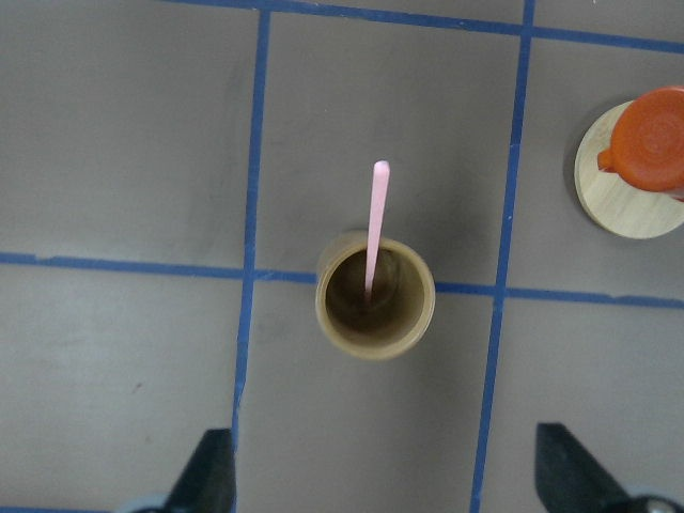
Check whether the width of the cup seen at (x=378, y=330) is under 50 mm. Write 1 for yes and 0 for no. 0
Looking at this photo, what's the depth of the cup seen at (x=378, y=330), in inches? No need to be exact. 15
